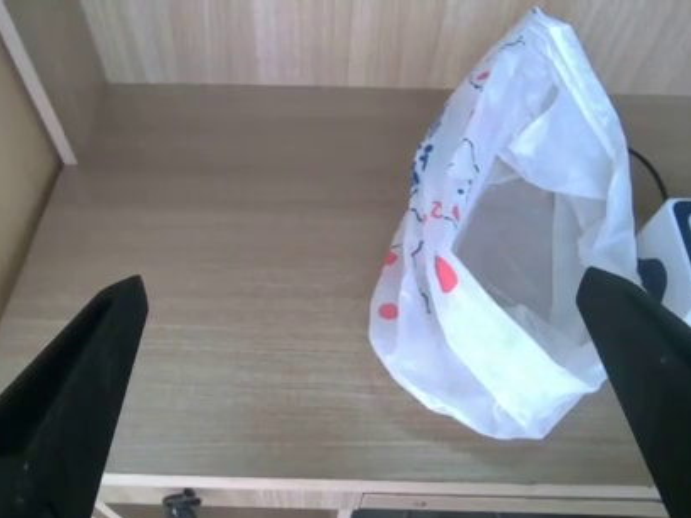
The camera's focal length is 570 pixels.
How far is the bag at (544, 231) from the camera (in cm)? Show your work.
Actual span ≈ 20.1 cm
Opposite edges: (411, 192), (635, 258)
Span in pixels = √((635 − 411)² + (258 − 192)²) = 234 px
Distance = focal length × actual span / span in pixels = 570 × 20.1 / 234 = 49.0 cm
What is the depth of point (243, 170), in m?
0.57
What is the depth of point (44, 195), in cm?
55.9
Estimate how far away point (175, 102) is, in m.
0.63
